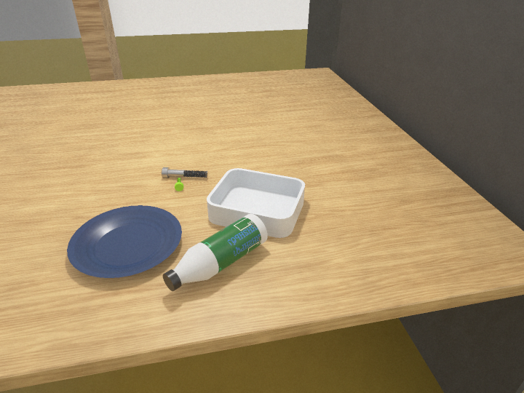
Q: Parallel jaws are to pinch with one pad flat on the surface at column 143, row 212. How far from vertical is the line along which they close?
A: 19°
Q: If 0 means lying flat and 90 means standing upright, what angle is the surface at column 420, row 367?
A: 0°
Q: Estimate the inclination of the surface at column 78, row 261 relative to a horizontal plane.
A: 19°
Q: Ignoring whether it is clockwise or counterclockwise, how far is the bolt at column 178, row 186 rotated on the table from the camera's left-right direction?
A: 80°
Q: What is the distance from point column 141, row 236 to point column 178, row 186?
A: 159 mm
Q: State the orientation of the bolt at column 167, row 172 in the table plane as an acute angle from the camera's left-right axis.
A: 3°
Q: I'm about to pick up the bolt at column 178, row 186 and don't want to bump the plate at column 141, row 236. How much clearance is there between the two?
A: 83 mm
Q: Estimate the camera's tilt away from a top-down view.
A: 55°
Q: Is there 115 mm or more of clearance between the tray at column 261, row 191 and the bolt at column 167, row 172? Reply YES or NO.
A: NO
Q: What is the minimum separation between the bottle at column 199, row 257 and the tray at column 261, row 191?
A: 7 mm
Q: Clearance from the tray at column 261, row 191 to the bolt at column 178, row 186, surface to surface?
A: 85 mm
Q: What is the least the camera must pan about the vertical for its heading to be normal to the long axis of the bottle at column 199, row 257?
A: 45°
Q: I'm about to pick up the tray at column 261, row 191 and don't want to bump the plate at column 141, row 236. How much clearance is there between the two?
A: 58 mm
